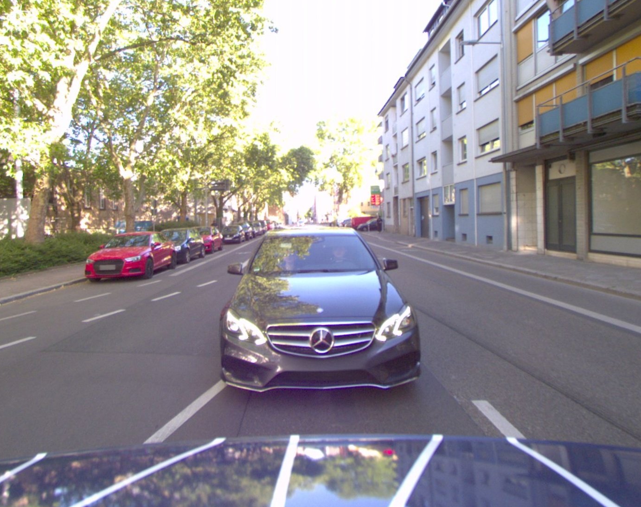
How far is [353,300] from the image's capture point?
425cm

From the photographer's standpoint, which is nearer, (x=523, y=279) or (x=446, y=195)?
(x=523, y=279)

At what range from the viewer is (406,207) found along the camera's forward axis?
35834mm

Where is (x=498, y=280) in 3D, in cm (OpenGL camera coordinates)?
(478, -69, -1189)

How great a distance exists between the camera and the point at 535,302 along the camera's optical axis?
8.78m

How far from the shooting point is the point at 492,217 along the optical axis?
773 inches

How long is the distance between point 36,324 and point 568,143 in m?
13.4

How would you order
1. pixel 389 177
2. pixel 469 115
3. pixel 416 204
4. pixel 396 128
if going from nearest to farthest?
pixel 469 115 → pixel 416 204 → pixel 396 128 → pixel 389 177

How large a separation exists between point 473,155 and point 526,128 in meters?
4.36

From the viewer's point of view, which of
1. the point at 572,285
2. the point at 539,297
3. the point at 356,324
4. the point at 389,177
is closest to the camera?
the point at 356,324

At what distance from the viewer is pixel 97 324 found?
287 inches

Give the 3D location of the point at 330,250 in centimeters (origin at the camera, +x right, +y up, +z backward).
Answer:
(10, 5, -534)

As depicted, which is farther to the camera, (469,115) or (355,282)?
(469,115)

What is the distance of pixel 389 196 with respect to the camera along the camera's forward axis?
139 feet

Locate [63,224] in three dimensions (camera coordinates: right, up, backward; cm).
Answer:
(-2608, 300, -4113)

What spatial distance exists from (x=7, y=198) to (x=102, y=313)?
3580 cm

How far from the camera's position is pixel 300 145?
173 feet

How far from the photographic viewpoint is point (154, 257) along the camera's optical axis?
12.8m

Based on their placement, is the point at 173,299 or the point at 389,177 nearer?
the point at 173,299

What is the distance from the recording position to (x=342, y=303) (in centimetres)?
405

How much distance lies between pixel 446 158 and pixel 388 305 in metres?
24.1

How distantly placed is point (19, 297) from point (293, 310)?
9323mm

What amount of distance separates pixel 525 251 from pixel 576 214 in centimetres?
373
